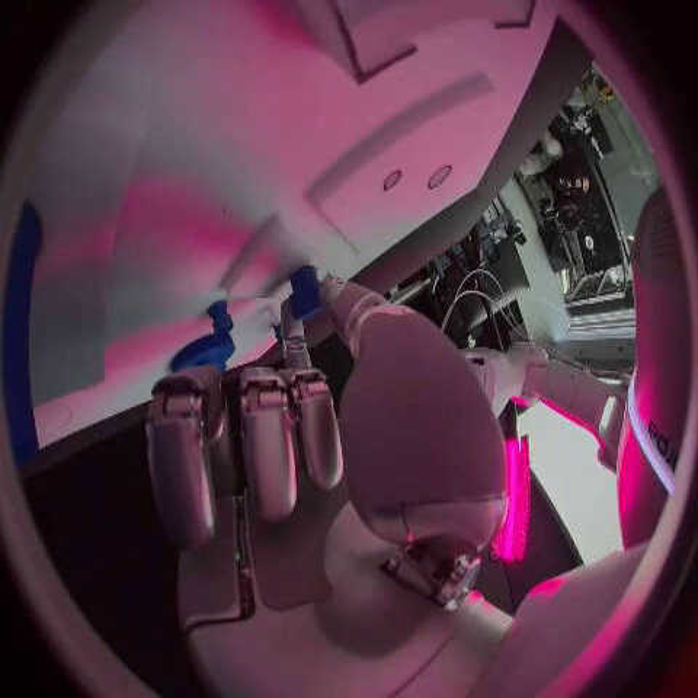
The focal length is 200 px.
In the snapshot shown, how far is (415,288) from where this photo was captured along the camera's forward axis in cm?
147.8

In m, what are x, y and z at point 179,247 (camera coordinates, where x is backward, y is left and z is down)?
(-0.060, 0.068, -0.034)

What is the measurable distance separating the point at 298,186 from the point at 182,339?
0.119 m

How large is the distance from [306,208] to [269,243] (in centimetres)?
2.4

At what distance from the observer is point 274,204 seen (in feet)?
0.252

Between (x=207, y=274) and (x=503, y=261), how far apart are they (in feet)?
5.313

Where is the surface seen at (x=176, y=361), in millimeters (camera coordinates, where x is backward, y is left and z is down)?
(-127, 138, 8)

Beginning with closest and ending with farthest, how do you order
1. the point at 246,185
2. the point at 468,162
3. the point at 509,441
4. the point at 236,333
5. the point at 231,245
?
the point at 246,185 → the point at 231,245 → the point at 468,162 → the point at 236,333 → the point at 509,441

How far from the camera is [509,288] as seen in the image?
102.8 centimetres

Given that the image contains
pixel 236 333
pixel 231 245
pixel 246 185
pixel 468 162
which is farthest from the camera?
pixel 236 333

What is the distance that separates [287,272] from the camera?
13.0 centimetres

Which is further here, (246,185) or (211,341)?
(211,341)

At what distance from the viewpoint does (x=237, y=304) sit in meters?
0.134

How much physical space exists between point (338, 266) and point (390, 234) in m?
0.057

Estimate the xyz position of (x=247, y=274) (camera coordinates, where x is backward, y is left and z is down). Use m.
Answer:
(-0.100, 0.054, -0.034)

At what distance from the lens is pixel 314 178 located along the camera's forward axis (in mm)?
77

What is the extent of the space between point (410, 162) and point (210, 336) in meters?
0.174

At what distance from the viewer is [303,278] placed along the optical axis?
0.132m

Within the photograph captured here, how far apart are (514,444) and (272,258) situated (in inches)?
33.10

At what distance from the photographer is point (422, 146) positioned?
0.075 metres

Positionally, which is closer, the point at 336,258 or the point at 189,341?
the point at 189,341

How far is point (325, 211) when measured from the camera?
0.092 metres

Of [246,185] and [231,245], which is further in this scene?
[231,245]
